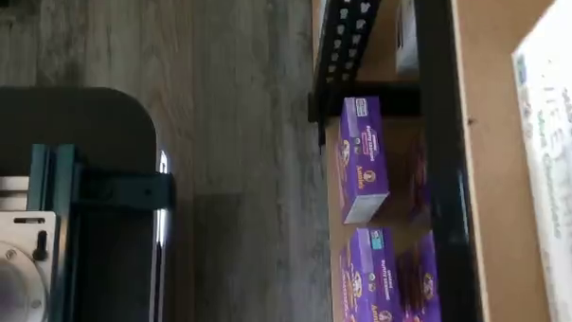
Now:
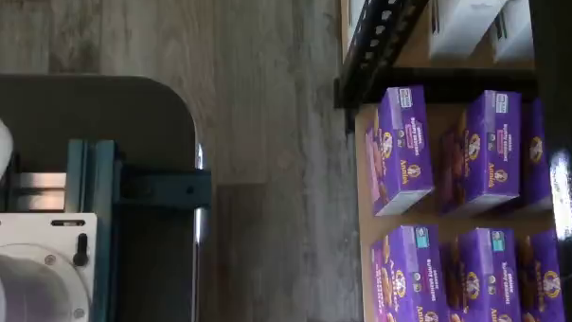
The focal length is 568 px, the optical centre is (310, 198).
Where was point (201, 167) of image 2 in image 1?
[164, 172]
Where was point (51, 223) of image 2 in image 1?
[14, 220]
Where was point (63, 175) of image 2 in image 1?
[28, 178]
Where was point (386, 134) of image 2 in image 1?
[345, 142]
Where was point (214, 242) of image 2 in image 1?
[190, 250]
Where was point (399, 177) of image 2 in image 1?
[355, 182]
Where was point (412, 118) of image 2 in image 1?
[368, 126]
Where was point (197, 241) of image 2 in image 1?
[157, 241]
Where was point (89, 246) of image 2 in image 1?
[48, 242]
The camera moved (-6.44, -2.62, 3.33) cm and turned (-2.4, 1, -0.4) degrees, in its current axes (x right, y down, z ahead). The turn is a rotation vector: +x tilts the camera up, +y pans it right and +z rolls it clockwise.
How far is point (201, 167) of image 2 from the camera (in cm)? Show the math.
In image 1: (164, 172)
Lens distortion: small
Corrected for the turn = (164, 172) rotated by (2.4, -1, 0.4) degrees = (153, 147)
Shift in x = 153 - 201 = -48 px
Pixels from centre = 153 - 310 = -157 px
Depth = (focal length * move right - pixels from centre * move ahead) / shift = (568 * (-6.44) - (-157) * 3.33) / (-48) = (-3657.92 - (-522.81)) / (-48) = -3135.11 / (-48) = 65.3 cm
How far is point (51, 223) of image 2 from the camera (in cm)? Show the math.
In image 1: (14, 220)
Lens distortion: small
Corrected for the turn = (14, 220) rotated by (2.4, -1, 0.4) degrees = (1, 194)
Shift in x = 1 - 51 = -50 px
Pixels from centre = 1 - 310 = -309 px
Depth = (focal length * move right - pixels from centre * move ahead) / shift = (568 * (-6.44) - (-309) * 3.33) / (-50) = (-3657.92 - (-1028.97)) / (-50) = -2628.95 / (-50) = 52.6 cm
